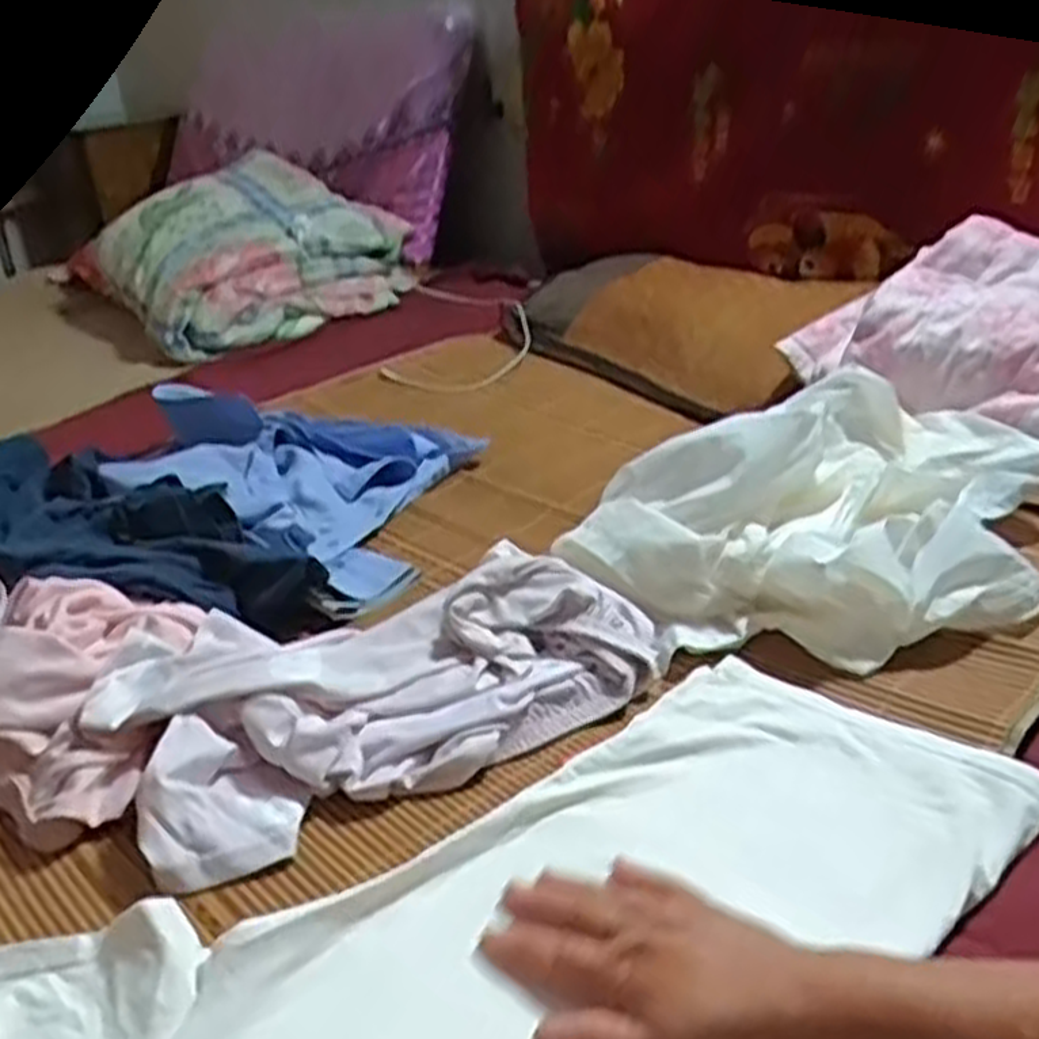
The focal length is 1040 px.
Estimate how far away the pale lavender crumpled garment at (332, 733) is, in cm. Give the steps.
Edge pixels: (138, 841), (652, 621)
Actual size ≈ 39.2 cm
Size in the image = sqrt((652 - 138)^2 + (841 - 621)^2) = 559 px
Depth = focal length * actual size / size in the image = 1040 * 39.2 / 559 = 72.9 cm
